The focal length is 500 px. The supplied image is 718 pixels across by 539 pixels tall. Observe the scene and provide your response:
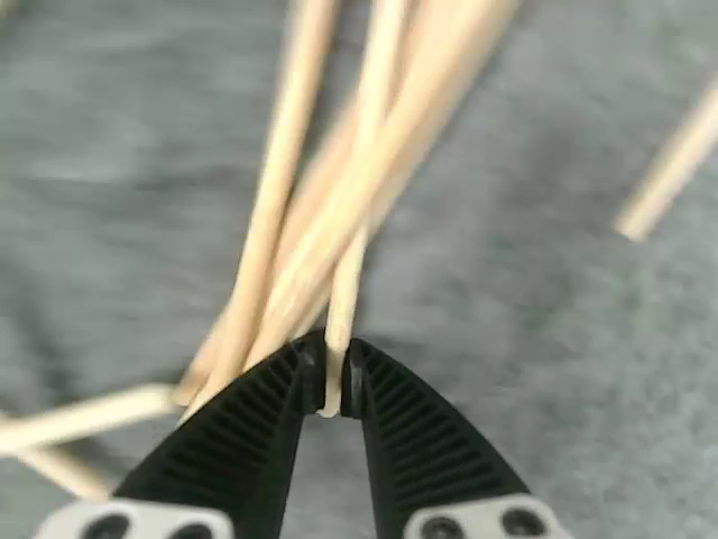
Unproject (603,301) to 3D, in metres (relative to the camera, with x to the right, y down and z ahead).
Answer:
(0.064, 0.009, 0.139)

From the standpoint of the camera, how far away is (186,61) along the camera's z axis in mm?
98

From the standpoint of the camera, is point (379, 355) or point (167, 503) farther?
point (379, 355)

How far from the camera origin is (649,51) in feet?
0.38

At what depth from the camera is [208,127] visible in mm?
103

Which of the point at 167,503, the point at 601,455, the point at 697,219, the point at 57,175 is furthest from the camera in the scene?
the point at 601,455

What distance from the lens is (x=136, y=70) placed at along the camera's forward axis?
9.7 centimetres

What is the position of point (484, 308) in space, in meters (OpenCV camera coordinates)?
(0.030, 0.010, 0.132)

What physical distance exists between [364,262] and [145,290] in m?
0.05

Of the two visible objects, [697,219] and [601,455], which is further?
[601,455]

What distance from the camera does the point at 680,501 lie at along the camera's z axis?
176 mm

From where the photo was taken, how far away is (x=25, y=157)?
0.324 ft

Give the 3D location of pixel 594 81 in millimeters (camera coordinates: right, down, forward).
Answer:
(52, -43, 117)

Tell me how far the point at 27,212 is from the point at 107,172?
0.71 inches

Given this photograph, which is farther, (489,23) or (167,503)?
(489,23)

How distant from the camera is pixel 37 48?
0.303ft

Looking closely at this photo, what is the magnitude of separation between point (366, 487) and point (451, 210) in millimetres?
83

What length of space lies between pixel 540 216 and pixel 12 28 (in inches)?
4.59

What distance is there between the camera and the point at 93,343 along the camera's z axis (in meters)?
0.12

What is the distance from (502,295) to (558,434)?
0.172ft

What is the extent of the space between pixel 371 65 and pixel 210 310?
2.56 inches

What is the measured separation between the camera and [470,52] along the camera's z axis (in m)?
0.11

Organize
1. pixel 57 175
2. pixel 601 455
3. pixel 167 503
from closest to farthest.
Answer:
pixel 167 503
pixel 57 175
pixel 601 455
